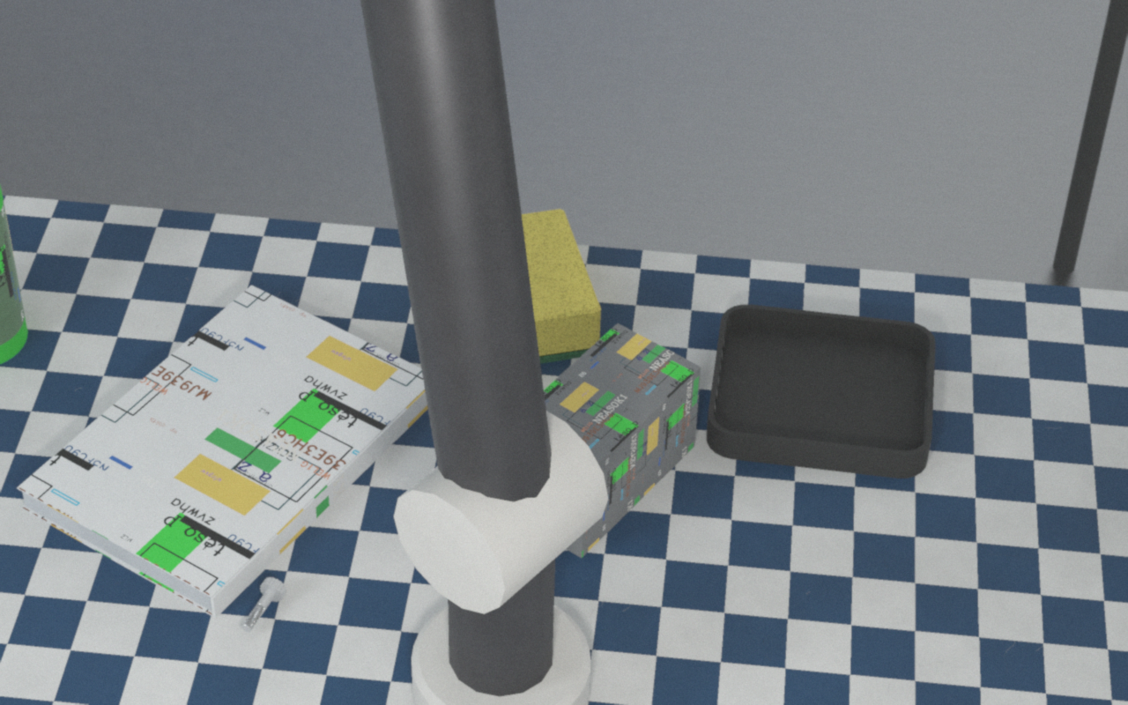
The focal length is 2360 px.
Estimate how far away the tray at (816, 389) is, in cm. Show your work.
Physical span ~ 13.8 cm
Edge pixels: (713, 378), (932, 403)
Apparent span = sqrt((932 - 713)**2 + (403 - 378)**2) = 220 px
Depth = focal length * physical span / apparent span = 2360 * 13.8 / 220 = 148.0 cm
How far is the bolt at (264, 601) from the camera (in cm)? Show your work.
Physical span ~ 3.6 cm
Edge pixels: (245, 631), (279, 580)
Apparent span = sqrt((279 - 245)**2 + (631 - 580)**2) = 61 px
Depth = focal length * physical span / apparent span = 2360 * 3.6 / 61 = 139.3 cm
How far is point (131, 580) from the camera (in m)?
1.364
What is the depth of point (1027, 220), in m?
3.072
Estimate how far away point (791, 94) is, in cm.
325.7
